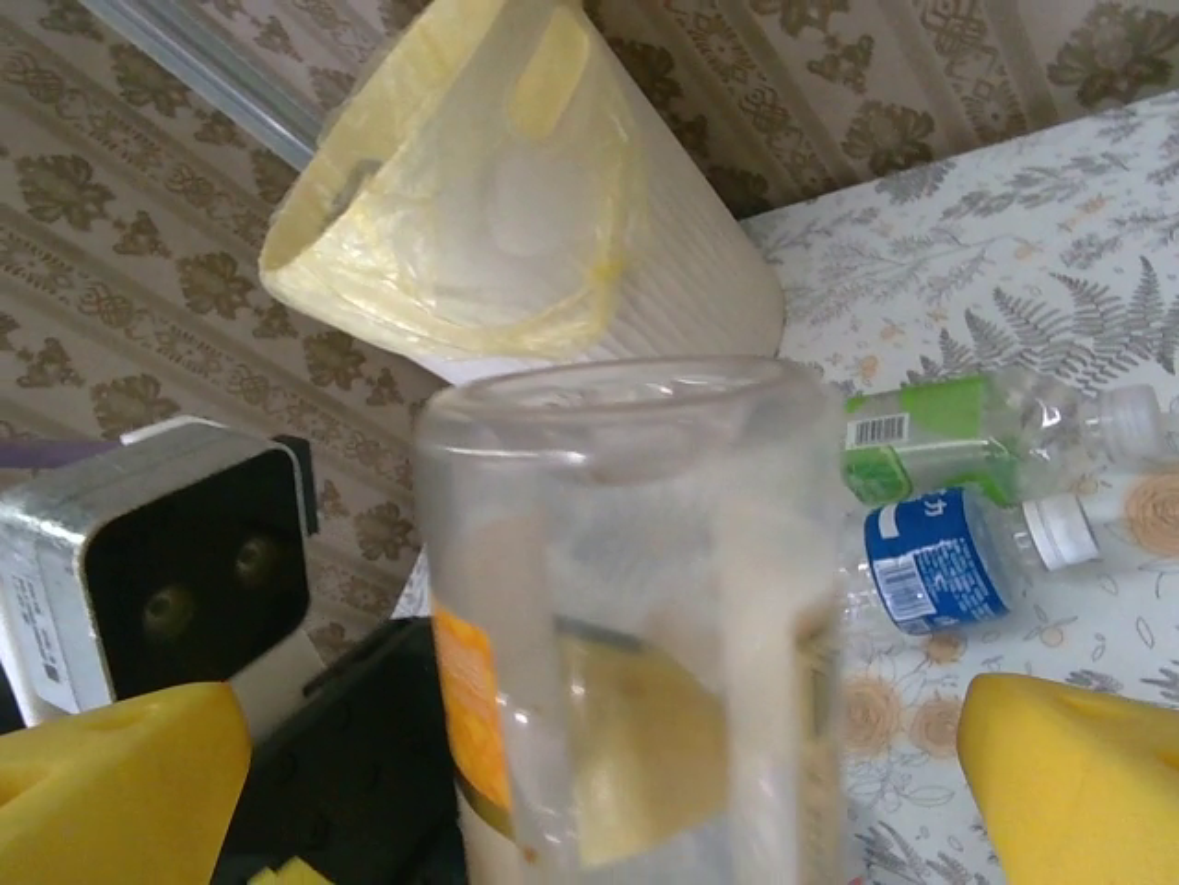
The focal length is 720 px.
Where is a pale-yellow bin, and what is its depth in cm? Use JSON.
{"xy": [498, 203], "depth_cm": 36.5}
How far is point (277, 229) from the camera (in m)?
0.510
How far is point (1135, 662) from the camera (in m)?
0.300
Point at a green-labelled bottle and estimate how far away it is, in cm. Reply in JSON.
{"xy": [933, 439], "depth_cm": 35.1}
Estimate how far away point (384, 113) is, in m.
0.557
